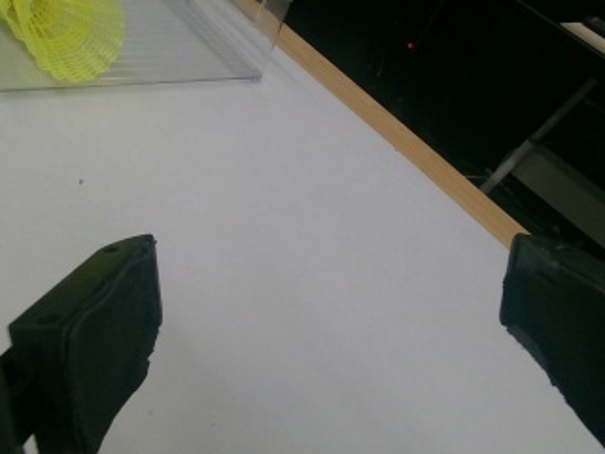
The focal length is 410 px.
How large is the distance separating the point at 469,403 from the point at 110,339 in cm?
22.5

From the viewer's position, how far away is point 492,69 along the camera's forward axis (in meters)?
1.388

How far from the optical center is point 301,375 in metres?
0.204

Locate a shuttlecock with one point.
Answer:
(69, 29)

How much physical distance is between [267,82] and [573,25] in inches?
41.29

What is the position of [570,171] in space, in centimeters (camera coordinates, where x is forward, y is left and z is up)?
(143.3, -92.6, 19.3)

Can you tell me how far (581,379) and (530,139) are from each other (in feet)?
5.233

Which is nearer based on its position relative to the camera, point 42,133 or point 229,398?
point 229,398

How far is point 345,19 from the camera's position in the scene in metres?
1.470

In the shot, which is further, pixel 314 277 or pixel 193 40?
pixel 193 40

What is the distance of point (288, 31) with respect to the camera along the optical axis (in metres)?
0.527

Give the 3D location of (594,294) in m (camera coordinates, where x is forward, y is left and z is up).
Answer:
(0.072, -0.050, -0.012)

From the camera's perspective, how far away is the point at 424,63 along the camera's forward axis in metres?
1.789

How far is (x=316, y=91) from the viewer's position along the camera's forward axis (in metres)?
0.405

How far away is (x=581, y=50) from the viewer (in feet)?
2.991

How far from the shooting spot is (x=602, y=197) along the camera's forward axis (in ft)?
4.642

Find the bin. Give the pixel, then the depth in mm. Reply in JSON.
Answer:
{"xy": [207, 65], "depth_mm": 348}

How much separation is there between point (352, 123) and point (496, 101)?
1.262m

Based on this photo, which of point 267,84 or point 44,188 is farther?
point 267,84
